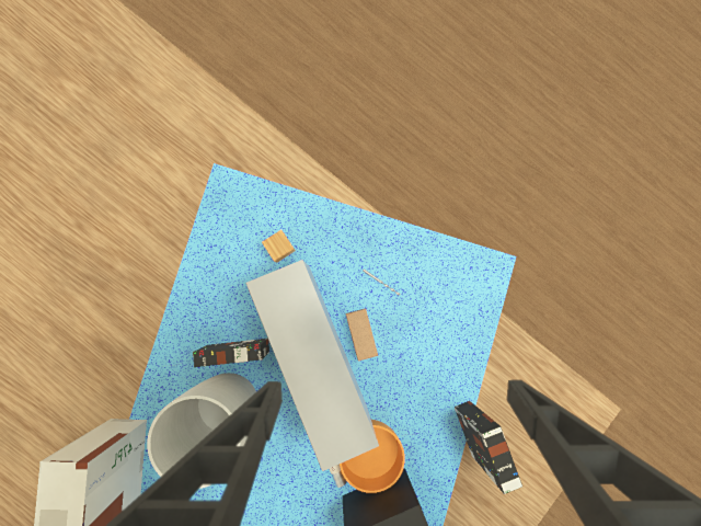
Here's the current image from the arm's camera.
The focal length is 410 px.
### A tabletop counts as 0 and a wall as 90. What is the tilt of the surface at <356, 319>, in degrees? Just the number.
1

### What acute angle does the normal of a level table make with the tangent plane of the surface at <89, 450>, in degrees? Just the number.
0

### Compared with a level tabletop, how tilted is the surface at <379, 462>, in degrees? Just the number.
0

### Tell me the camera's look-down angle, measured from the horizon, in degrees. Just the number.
86

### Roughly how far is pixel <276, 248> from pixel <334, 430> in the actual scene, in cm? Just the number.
21.0

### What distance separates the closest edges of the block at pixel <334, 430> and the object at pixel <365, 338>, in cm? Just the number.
1.1

